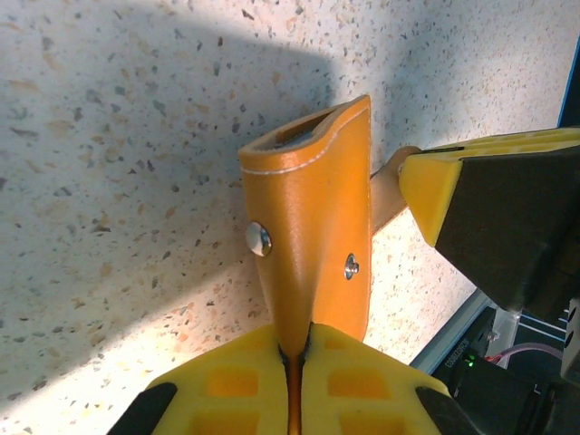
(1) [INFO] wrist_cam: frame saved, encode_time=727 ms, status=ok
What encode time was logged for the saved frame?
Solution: 727 ms
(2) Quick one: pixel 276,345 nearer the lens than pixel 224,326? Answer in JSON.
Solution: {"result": true}
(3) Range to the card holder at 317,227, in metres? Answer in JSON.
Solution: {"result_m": 0.076}
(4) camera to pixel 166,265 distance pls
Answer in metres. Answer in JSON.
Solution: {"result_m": 0.099}
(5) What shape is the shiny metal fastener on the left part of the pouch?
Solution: Round, like a button
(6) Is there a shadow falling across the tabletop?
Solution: Yes, a broad shadow covers part of the tabletop.
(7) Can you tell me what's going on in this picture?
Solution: Yellow gripper fingers are pinching an orange-tan pouch above a speckled pale surface, while another black and yellow gripper reaches in from the right by the pouch's strap.
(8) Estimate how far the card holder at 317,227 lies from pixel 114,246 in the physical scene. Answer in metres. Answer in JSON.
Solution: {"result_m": 0.051}
